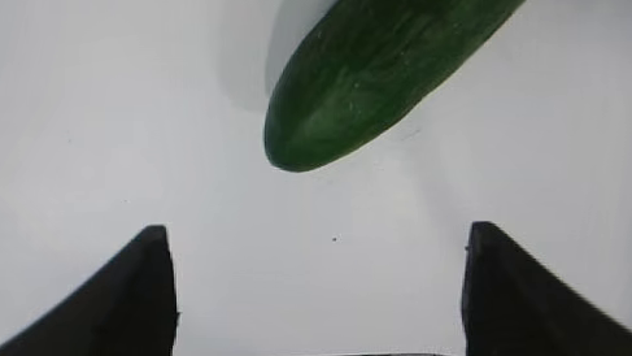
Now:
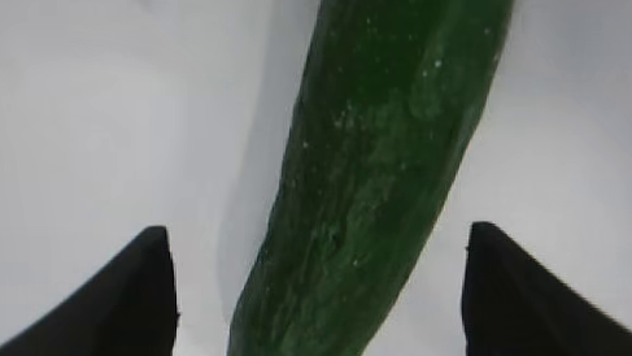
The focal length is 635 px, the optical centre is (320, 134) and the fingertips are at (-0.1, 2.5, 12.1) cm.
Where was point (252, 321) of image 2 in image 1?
[337, 40]
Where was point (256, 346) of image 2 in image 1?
[339, 62]
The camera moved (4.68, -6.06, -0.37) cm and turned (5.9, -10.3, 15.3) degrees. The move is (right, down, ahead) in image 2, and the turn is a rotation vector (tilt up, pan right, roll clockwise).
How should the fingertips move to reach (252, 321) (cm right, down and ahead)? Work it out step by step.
In image 1: (337, 40)
Lens distortion: small
With the camera's turn undone = (337, 40) rotated by (-5.9, 10.3, -15.3) degrees = (434, 88)
Parallax in y = 88 - 321 = -233 px
Pixels from centre = 88 - 134 = -46 px
Depth = (focal length * move down - pixels from centre * move ahead) / parallax = (635 * (-6.06) - (-46) * (-0.37)) / (-233) = (-3848.1 - 17.02) / (-233) = -3865.12 / (-233) = 16.6 cm
Right of the camera = (x - centre x) * depth / focal length = (252 - 320) * 16.6 / 635 = -1.8 cm
Down from the camera = (y - centre y) * depth / focal length = (321 - 134) * 16.6 / 635 = 4.9 cm
From the fingertips = (right, down, depth) - fingertips = (-1.8, 4.9, 16.6) - (-0.1, 2.5, 12.1) = (-1.7, 2.4, 4.5) cm
Would closing now pinch that exact spot? no
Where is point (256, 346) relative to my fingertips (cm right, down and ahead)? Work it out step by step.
In image 1: (339, 62)
Lens distortion: small
With the camera's turn undone = (339, 62) rotated by (-5.9, 10.3, -15.3) degrees = (442, 109)
Parallax in y = 109 - 346 = -237 px
Pixels from centre = 109 - 134 = -25 px
Depth = (focal length * move down - pixels from centre * move ahead) / parallax = (635 * (-6.06) - (-25) * (-0.37)) / (-237) = (-3848.1 - 9.25) / (-237) = -3857.35 / (-237) = 16.3 cm
Right of the camera = (x - centre x) * depth / focal length = (256 - 320) * 16.3 / 635 = -1.6 cm
Down from the camera = (y - centre y) * depth / focal length = (346 - 134) * 16.3 / 635 = 5.4 cm
From the fingertips = (right, down, depth) - fingertips = (-1.6, 5.4, 16.3) - (-0.1, 2.5, 12.1) = (-1.5, 2.9, 4.2) cm
Would closing now pinch that exact spot? no
